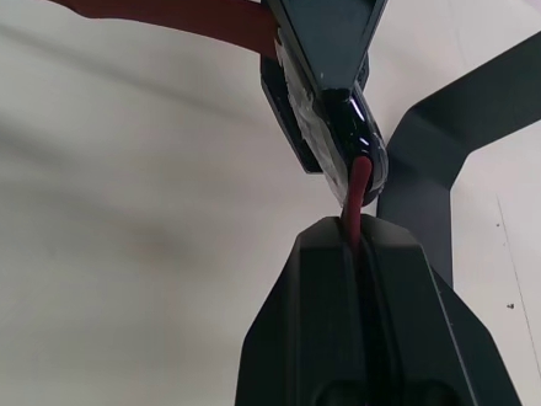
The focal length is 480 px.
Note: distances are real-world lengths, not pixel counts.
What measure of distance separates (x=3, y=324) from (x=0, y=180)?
0.04m

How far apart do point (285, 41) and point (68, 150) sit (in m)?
0.10

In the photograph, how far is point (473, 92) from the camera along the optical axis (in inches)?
8.94

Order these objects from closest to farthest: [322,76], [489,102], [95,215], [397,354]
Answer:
[397,354] < [322,76] < [95,215] < [489,102]

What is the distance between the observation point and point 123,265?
0.527 ft

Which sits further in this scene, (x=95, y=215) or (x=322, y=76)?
(x=95, y=215)

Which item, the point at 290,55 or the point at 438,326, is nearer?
the point at 438,326

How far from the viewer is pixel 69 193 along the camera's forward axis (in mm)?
159

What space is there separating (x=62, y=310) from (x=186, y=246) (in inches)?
1.74

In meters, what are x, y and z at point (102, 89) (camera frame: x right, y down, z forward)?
(-0.060, -0.041, 0.177)

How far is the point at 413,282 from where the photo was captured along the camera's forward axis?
0.07m

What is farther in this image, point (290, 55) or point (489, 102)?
point (489, 102)

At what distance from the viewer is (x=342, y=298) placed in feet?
0.22

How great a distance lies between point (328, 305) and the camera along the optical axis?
0.215ft

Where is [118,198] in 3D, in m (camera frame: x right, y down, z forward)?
(-0.051, -0.002, 0.167)

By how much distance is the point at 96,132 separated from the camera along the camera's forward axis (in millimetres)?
170

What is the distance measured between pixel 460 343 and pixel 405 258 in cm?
1.5

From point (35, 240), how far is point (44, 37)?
7.3 centimetres

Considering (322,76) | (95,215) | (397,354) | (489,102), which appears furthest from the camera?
(489,102)

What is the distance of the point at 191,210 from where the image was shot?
179mm

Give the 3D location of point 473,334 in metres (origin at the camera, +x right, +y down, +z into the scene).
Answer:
(0.028, 0.018, 0.066)

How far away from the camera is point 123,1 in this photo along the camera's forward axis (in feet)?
0.33

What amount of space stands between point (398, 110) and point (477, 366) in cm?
23.1
